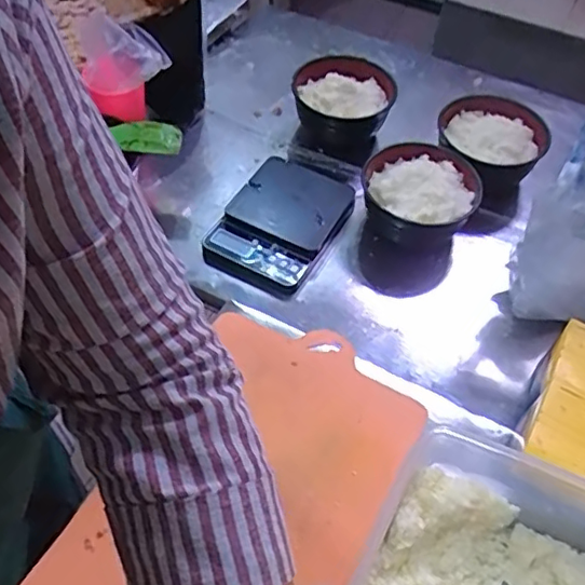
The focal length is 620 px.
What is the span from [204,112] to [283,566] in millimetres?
725

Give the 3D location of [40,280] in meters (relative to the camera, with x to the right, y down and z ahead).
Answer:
(-0.113, -0.006, 0.278)

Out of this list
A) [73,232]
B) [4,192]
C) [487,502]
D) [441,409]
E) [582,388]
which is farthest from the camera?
[441,409]

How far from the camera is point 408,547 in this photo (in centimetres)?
47.6

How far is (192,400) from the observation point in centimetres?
32.5

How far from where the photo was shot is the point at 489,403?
0.657m

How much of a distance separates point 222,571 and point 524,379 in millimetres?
536

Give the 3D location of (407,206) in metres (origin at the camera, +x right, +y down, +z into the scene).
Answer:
(0.134, -0.100, 0.724)

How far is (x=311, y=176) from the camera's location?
0.837 m

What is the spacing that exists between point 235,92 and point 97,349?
28.34 inches

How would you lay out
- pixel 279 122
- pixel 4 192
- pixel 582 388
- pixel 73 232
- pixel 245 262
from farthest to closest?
pixel 279 122 > pixel 245 262 > pixel 582 388 > pixel 73 232 > pixel 4 192

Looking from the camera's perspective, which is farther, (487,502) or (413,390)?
(413,390)

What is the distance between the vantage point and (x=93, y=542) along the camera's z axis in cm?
53.3

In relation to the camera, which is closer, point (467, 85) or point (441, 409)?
point (441, 409)

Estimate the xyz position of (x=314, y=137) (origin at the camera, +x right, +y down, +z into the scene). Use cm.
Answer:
(3.1, -21.9, 88.0)

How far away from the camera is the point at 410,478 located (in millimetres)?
498

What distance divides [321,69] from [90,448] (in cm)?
68.6

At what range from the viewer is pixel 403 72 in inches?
39.34

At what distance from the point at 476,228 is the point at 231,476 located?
58.3 cm

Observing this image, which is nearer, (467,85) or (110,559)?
(110,559)

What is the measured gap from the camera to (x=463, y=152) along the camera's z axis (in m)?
0.784

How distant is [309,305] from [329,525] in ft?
0.842

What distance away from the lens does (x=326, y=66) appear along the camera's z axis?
872mm
